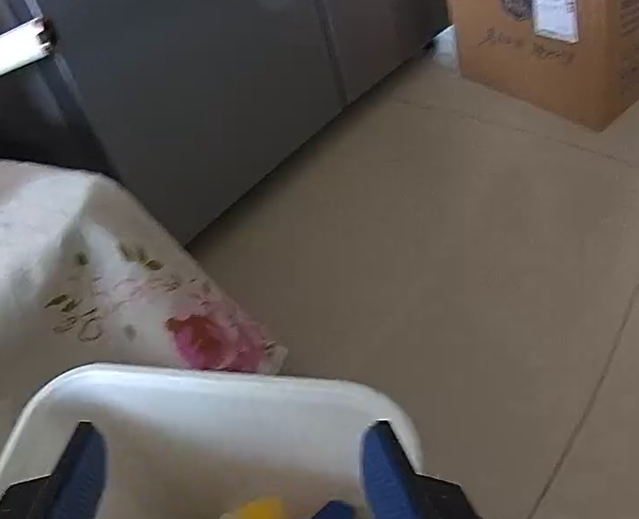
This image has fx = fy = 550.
is the point at column 328, row 478 further away than 20 cm from cam
[A] No
[B] Yes
[B]
closest to cam between the point at column 48, row 339 and the point at column 262, row 251?
[A] the point at column 262, row 251
[B] the point at column 48, row 339
[B]
Depth reading at the point at column 198, row 220?
[A] 72 cm
[B] 50 cm
[A]
I need the actual distance from the point at column 262, row 251 to the point at column 570, row 220, not the on-screen one.
[A] 42 cm
[B] 88 cm
[C] 10 cm
[D] 20 cm
[A]
